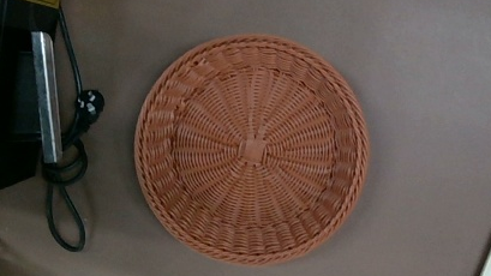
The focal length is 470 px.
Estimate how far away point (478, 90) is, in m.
0.624
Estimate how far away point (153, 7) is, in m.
0.612
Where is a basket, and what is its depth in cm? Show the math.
Position in the image: (252, 138)
Edges: (147, 97), (355, 201)
Span in the image = sqrt((355 - 147)^2 + (201 - 97)^2) = 233 px
Real span: about 29.2 cm
Depth = focal length * real span / span in the image = 470 * 29.2 / 233 = 58.9 cm
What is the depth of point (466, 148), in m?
0.636
